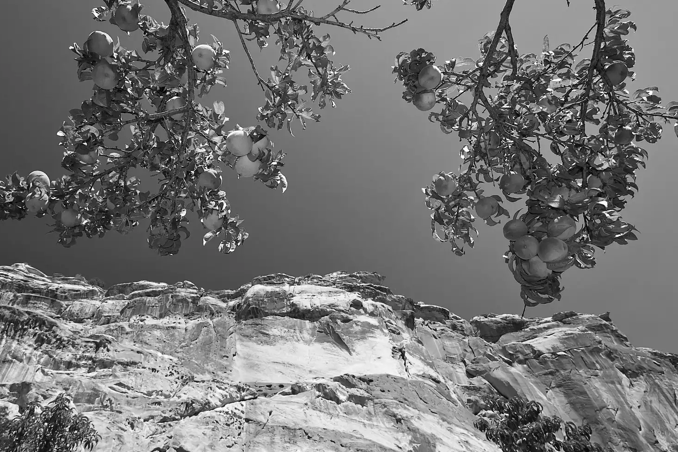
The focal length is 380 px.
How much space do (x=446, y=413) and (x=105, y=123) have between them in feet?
89.1

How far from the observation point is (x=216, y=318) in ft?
102

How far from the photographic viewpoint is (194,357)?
1033 inches

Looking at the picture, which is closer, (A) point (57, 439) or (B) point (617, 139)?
(B) point (617, 139)

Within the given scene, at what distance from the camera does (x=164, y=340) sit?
27.2 meters

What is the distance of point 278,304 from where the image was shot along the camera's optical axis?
1329 inches

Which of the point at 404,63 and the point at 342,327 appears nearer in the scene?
the point at 404,63

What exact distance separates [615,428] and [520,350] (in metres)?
8.63

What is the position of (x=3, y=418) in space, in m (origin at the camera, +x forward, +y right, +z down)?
(9.59, -8.75, 5.02)

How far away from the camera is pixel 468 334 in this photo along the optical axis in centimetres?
3778

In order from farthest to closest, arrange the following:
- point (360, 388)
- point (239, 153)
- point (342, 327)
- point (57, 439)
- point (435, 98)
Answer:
1. point (342, 327)
2. point (360, 388)
3. point (57, 439)
4. point (435, 98)
5. point (239, 153)

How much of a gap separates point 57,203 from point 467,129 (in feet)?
8.19

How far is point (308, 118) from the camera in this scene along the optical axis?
254 cm

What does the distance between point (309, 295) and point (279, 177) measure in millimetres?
34377

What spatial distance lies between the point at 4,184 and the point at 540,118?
10.6 ft

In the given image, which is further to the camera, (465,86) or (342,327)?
(342,327)

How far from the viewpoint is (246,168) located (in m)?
2.01

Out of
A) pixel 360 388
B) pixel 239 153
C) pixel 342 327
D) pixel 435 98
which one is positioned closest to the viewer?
pixel 239 153

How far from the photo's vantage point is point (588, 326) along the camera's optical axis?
118 ft

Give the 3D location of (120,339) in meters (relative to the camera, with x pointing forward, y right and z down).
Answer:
(26.03, -15.23, 7.93)

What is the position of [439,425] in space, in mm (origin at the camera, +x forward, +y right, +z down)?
(22833, 6097, 12212)

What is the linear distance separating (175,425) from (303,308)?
1540 centimetres

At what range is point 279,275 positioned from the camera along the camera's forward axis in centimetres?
4037
